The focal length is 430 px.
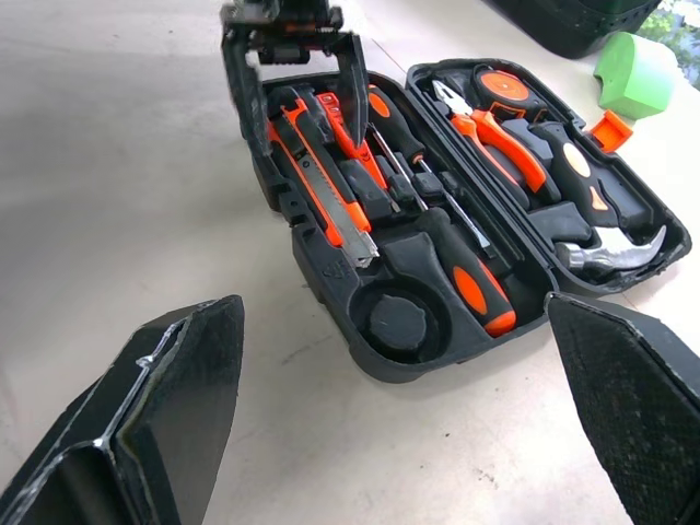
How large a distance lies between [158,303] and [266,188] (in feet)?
0.32

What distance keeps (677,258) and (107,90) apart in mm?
443

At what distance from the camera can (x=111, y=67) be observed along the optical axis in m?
0.34

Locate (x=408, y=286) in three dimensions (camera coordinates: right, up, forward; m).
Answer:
(0.037, -0.013, 0.257)

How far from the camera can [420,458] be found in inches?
8.65

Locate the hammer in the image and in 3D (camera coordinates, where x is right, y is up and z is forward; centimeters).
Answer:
[617,254], at (19.3, 0.7, 30.5)

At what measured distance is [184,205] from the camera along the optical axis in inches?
10.92

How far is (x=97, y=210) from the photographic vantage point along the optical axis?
26.2 cm

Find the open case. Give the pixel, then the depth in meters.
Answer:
(461, 220), 0.298 meters

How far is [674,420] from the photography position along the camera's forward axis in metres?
0.06

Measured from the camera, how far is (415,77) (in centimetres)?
36.9

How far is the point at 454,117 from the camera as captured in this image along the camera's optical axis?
34.8cm

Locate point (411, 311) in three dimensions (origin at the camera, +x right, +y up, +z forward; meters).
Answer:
(0.038, -0.027, 0.249)

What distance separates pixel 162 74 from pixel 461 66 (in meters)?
0.26

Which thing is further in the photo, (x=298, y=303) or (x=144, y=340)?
(x=298, y=303)

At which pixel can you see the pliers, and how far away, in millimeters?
[492, 137], 351 millimeters

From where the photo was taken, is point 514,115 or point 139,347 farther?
point 514,115

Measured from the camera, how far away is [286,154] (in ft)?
0.98

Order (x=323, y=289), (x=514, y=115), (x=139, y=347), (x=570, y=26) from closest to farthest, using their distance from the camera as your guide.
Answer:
(x=139, y=347) → (x=323, y=289) → (x=514, y=115) → (x=570, y=26)

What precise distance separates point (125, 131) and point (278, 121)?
0.11 meters
